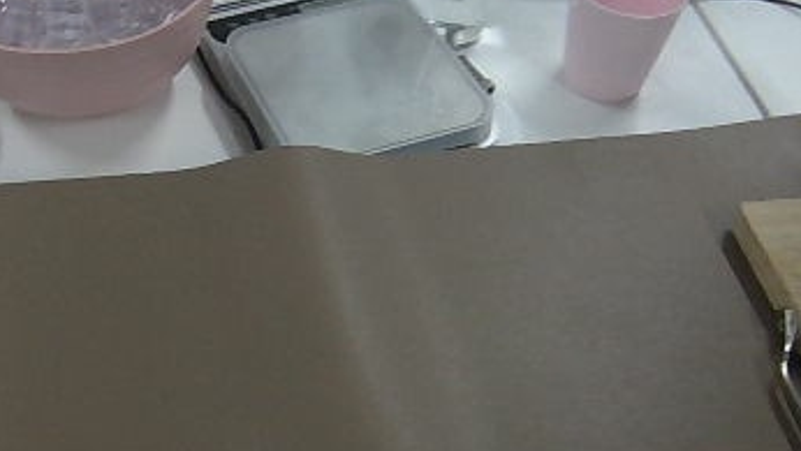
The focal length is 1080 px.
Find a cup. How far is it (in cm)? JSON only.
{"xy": [607, 17], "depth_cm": 70.4}
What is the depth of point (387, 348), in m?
0.49
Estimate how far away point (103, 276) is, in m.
0.51
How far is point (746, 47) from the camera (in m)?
0.81
